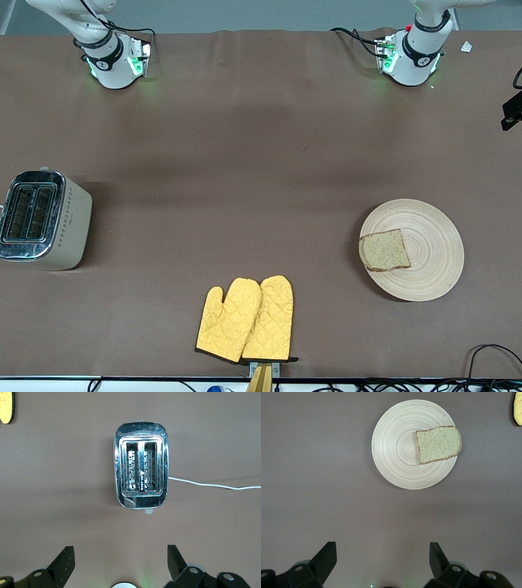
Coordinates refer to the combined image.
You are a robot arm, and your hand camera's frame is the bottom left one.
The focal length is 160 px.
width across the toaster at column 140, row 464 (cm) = 15.4
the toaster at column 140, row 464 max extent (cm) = 24.5
